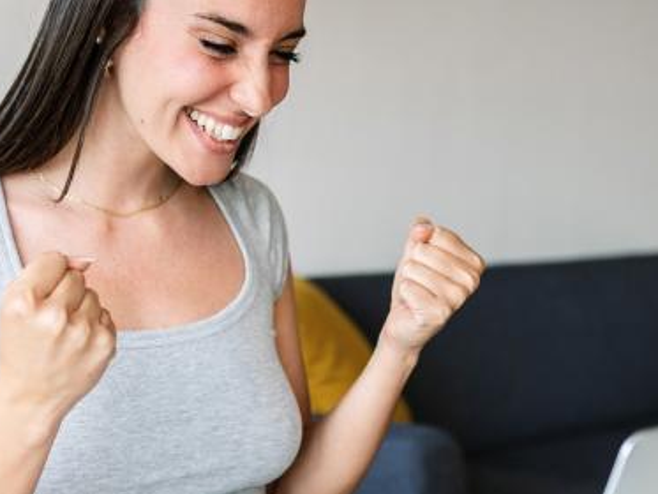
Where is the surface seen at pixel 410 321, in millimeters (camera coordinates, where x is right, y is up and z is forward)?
(74, -69, 1356)

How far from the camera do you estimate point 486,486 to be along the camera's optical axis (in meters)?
2.79

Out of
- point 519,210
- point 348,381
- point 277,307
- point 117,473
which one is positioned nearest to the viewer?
point 117,473

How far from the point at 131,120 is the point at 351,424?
1.21 ft

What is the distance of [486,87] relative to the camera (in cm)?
358

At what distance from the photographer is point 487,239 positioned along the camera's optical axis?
3.63 m

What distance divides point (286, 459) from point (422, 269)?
266 millimetres

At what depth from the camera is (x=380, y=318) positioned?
119 inches

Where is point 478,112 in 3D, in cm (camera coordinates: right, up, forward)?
(36, 32, 357)

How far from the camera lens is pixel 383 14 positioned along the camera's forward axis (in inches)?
130

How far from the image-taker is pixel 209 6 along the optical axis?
1328 mm

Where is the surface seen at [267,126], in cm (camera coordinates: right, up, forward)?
(-12, 25, 306)

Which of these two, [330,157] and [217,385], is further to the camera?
[330,157]

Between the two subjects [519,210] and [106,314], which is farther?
[519,210]

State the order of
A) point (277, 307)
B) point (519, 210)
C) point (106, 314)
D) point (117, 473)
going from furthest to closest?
point (519, 210), point (277, 307), point (117, 473), point (106, 314)

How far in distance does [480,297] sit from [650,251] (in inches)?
37.8

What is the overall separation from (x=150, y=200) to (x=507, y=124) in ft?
7.41

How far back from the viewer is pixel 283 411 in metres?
1.44

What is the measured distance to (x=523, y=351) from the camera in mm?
3386

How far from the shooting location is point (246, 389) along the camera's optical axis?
142 cm

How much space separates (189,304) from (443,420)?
68.4 inches

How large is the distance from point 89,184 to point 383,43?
192 centimetres

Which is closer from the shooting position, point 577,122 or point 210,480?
point 210,480
